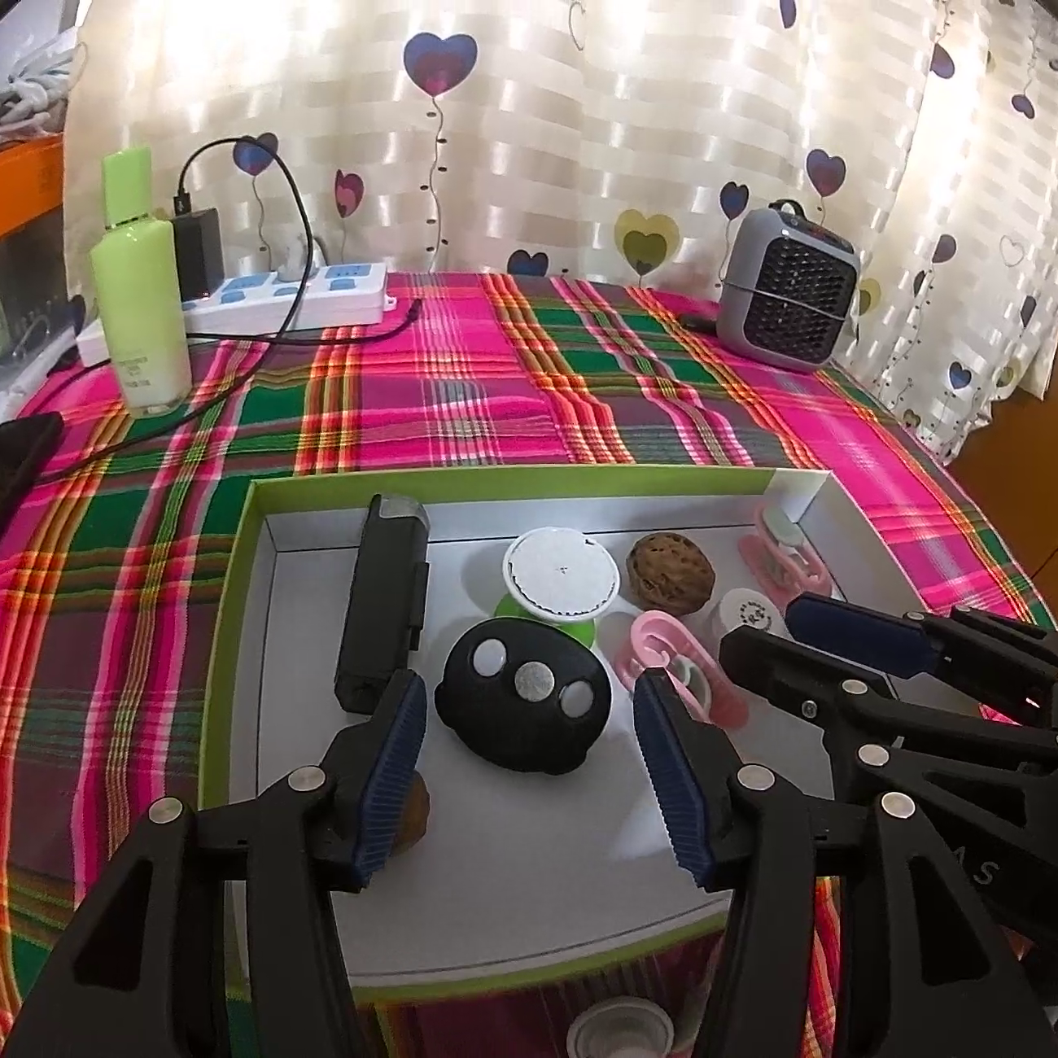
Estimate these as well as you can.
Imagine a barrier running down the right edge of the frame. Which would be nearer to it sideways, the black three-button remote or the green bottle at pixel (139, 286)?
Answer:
the black three-button remote
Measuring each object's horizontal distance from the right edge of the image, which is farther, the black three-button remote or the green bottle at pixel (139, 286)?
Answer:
the green bottle
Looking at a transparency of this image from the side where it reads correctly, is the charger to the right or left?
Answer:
left
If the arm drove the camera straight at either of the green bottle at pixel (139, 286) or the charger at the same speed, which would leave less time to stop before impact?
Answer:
the green bottle
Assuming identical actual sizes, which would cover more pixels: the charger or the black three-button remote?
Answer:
the black three-button remote
